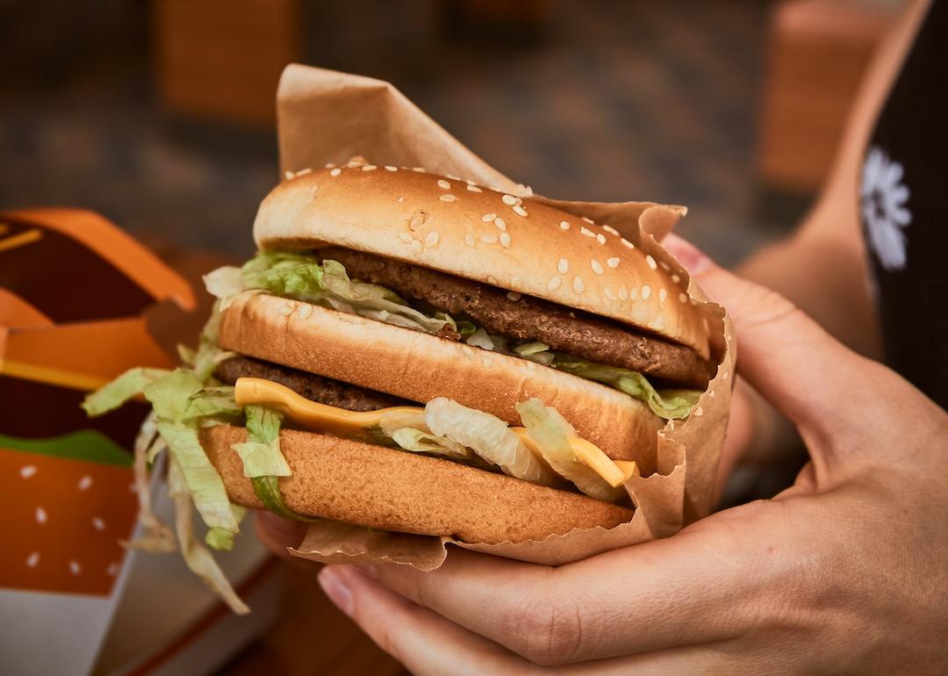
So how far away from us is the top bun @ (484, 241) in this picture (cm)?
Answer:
The camera is 31.4 cm from the top bun @ (484, 241).
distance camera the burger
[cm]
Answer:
Depth: 31.7 cm.
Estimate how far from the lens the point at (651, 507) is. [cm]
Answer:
It's about 32.5 cm away.
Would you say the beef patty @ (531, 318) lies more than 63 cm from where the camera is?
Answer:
No
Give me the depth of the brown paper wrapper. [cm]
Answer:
Depth: 37.1 cm.
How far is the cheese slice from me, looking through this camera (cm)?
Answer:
Roughly 32.0 cm.
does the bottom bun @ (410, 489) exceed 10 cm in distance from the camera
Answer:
Yes
